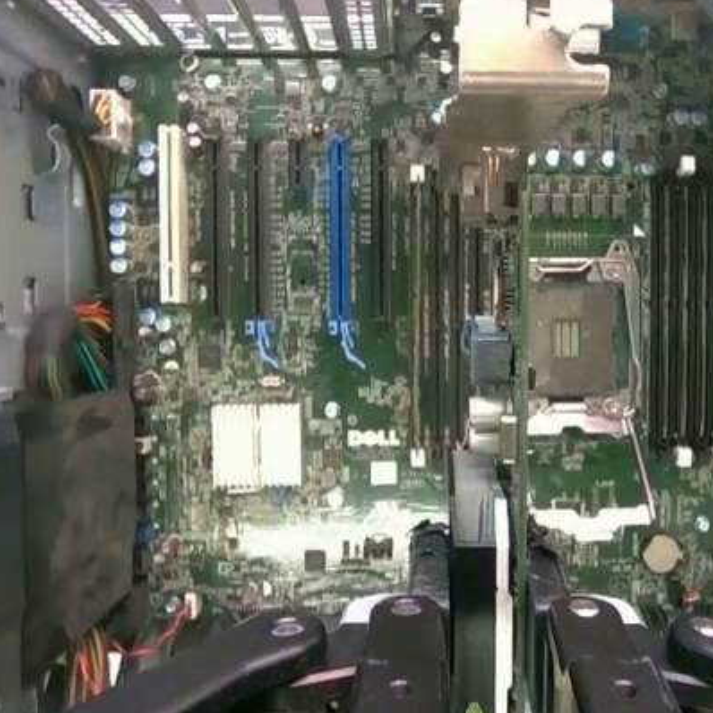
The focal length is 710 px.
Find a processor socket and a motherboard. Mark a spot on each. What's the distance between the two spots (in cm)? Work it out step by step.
Processor socket: at (583, 298), depth ≈ 36.5 cm
Motherboard: at (316, 276), depth ≈ 35.7 cm
Difference in the image plane ≈ 13.7 cm
Depth difference = 36.5 - 35.7 = 0.8 cm
Distance = √(difference in the image plane² + depth difference²) = √(13.7² + 0.8²) = 13.7 cm
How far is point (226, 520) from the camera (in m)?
0.359
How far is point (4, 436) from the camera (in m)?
0.234
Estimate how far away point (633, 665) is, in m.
0.087
